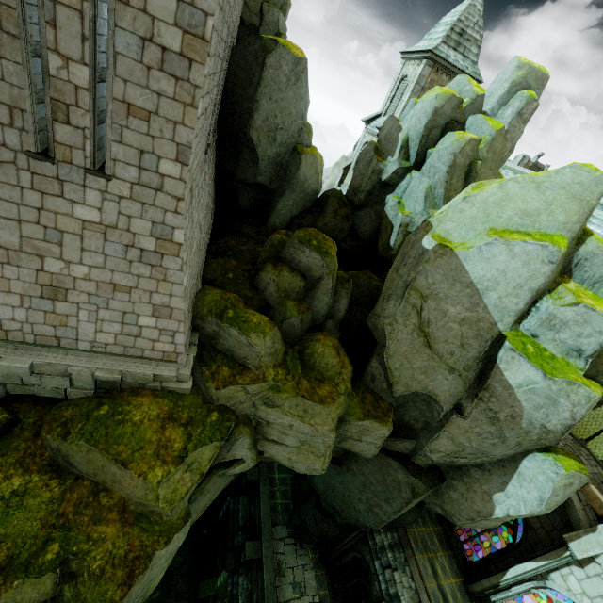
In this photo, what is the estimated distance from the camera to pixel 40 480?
6.77 meters

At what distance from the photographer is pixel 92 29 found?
4.90 meters

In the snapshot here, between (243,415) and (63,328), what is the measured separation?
18.1 feet

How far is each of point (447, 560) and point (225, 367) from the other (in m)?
15.9

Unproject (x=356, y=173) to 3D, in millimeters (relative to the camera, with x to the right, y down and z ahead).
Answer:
(3339, -7734, 18266)

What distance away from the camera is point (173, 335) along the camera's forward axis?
830cm

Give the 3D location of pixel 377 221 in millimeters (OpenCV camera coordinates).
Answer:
(4622, -4852, 18375)

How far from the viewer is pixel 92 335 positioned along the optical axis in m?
7.79

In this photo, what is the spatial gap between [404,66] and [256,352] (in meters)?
31.6

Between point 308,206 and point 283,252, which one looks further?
point 308,206

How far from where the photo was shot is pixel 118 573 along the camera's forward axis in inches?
242

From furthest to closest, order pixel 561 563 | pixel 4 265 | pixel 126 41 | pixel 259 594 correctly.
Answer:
1. pixel 259 594
2. pixel 561 563
3. pixel 4 265
4. pixel 126 41

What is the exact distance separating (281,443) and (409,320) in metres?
6.13

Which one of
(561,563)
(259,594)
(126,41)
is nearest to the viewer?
(126,41)

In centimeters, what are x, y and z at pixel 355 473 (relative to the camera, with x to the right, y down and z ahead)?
(239, 757, 1327)

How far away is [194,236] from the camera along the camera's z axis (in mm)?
9109

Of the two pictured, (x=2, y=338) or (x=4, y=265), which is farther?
(x=2, y=338)

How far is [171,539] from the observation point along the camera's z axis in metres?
6.95

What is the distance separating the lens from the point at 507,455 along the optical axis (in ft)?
33.8

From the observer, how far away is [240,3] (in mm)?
13086

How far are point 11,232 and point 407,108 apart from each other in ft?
61.3

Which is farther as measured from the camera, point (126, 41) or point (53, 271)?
point (53, 271)

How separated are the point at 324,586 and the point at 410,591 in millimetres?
7034
